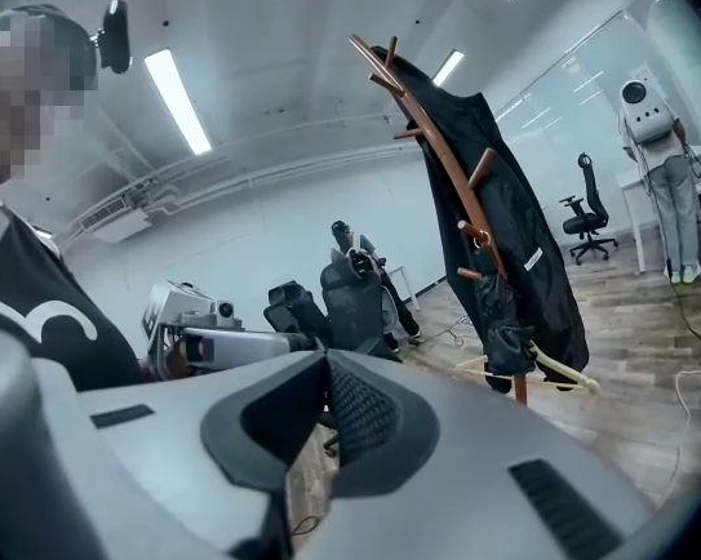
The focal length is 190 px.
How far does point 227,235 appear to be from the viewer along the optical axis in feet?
8.77

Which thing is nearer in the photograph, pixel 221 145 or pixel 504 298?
pixel 504 298

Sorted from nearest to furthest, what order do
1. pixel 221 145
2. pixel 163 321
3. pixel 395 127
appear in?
1. pixel 163 321
2. pixel 221 145
3. pixel 395 127

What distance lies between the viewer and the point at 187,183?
2194mm

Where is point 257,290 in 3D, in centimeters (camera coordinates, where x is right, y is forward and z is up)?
(-144.4, 285.0, -19.2)

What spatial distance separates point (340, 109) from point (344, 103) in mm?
123

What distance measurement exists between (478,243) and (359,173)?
142.34 inches

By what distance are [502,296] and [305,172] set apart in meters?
3.40

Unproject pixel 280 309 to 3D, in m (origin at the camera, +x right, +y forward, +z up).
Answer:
(-0.675, 1.831, -0.293)

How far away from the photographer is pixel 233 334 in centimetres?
13.9

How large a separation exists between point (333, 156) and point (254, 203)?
5.233 feet

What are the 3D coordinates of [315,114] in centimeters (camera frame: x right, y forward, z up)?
(-55.5, 262.9, 284.5)

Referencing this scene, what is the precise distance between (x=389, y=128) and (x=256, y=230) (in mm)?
3329

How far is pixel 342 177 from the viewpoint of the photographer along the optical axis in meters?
3.32

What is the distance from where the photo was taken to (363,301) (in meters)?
1.21

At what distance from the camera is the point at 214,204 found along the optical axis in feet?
8.42

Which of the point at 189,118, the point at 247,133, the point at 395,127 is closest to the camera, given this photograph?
the point at 189,118

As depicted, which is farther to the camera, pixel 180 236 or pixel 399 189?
pixel 399 189

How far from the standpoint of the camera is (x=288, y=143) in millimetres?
2689

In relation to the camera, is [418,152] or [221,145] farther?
[418,152]

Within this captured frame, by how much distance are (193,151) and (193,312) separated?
7.761 ft

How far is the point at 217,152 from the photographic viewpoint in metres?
2.21

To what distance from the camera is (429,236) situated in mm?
3917
